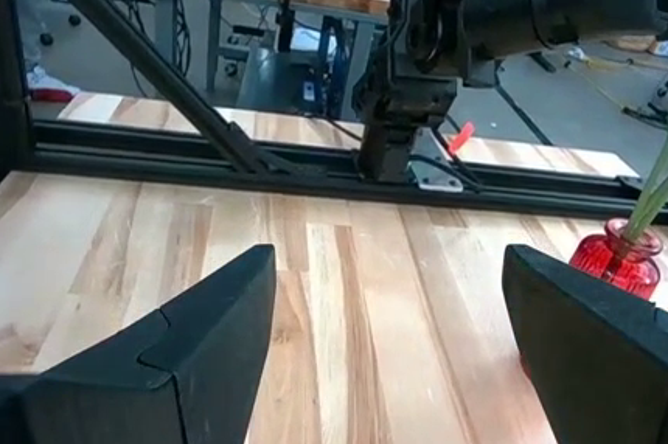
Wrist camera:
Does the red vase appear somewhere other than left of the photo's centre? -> yes
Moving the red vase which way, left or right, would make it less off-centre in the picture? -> left
